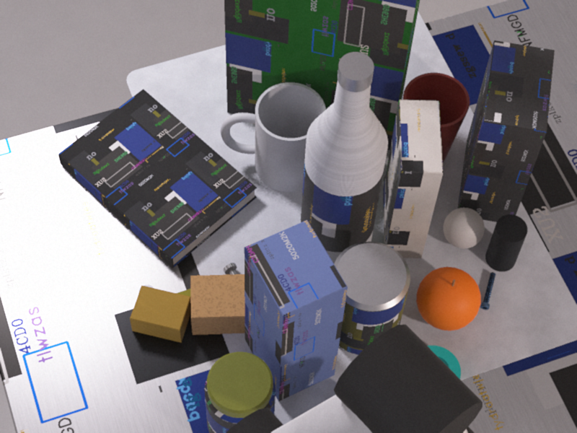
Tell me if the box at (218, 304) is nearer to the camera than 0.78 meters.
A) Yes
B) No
B)
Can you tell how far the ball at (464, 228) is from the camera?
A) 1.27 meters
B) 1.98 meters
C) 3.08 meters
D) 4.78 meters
A)
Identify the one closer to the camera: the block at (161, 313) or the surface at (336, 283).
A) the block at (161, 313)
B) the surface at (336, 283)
B)
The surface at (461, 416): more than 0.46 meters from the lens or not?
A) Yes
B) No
A)
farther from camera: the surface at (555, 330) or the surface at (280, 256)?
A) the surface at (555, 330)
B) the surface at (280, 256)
A)
